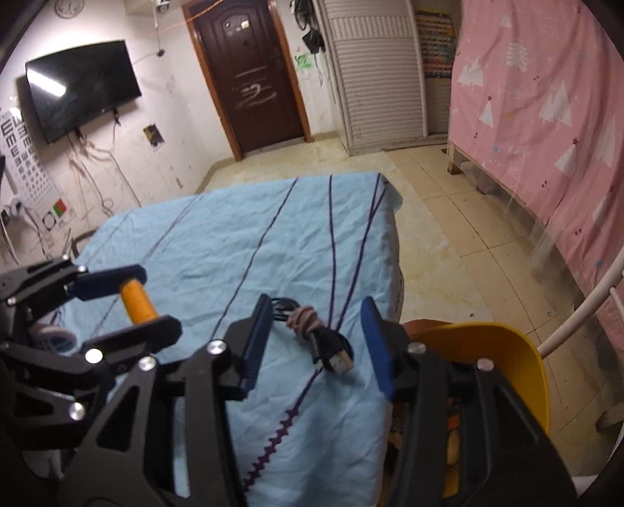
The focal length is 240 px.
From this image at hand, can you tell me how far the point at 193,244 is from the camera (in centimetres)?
24.6

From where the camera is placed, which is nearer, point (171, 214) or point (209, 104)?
point (171, 214)

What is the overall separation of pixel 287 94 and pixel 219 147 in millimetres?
973

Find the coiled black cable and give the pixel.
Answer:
[312,327]

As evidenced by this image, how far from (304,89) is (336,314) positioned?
8.380 ft

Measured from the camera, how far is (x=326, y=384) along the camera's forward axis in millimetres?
121

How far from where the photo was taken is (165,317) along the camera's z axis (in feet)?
0.314

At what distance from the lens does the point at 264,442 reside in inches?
3.88

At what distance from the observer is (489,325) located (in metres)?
0.209

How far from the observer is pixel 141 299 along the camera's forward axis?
4.37 inches

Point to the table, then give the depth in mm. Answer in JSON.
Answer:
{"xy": [273, 234], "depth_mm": 223}

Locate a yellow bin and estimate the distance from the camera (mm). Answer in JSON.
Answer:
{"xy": [507, 350], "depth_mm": 204}

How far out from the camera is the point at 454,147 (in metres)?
1.371

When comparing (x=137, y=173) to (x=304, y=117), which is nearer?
(x=137, y=173)

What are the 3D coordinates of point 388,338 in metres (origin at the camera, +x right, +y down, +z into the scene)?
(0.028, 0.036, 0.085)

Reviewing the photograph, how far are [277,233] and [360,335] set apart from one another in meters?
0.123

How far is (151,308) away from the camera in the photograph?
0.109 m

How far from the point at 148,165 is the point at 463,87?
222.9cm

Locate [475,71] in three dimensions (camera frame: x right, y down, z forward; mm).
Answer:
(930, -1017, 878)

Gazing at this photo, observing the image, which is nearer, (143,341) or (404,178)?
(143,341)
